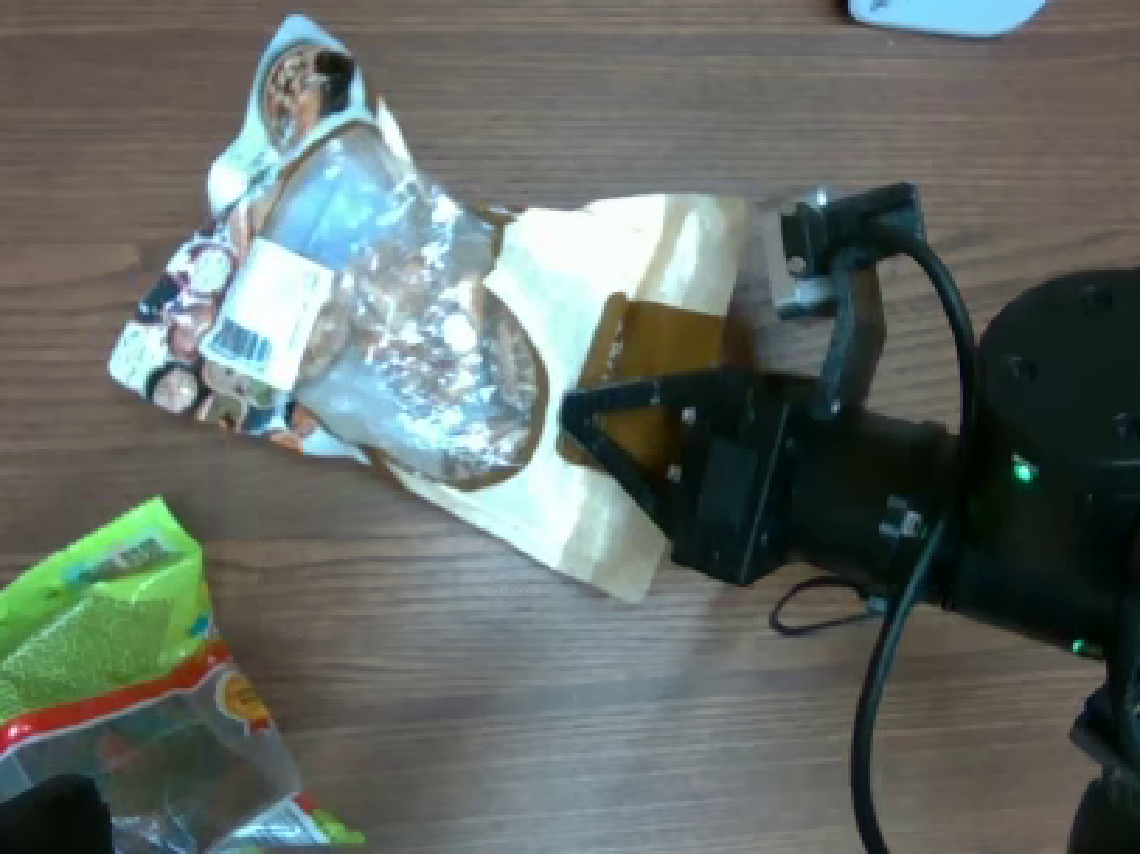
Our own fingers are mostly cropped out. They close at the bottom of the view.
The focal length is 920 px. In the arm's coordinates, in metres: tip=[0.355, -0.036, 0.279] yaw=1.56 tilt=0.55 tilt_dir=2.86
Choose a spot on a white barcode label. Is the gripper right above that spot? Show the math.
White barcode label: at (248, 304)
Going straight down, the gripper lands at: (465, 635)
Offset right in the image ≈ -0.082 m
Offset up in the image ≈ 0.123 m
Image right, in the arm's axes = (cos(yaw), sin(yaw)) = (cos(1.56), sin(1.56)) = (0.011, 1.000)
Image up, in the arm's axes = (-sin(yaw), cos(yaw)) = (-1.000, 0.011)
Move = offset right · image right + offset up · image up = -0.082 · (0.011, 1.000) + 0.123 · (-1.000, 0.011) = (-0.124, -0.081) m
Goal = tip + move = (0.355, -0.036) + (-0.124, -0.081) = (0.231, -0.117) m
Distance to move = √((-0.124)² + (-0.081)²) = 0.148 m
Lined up (within 0.02 m)? 0.148 ≥ 0.02, so no
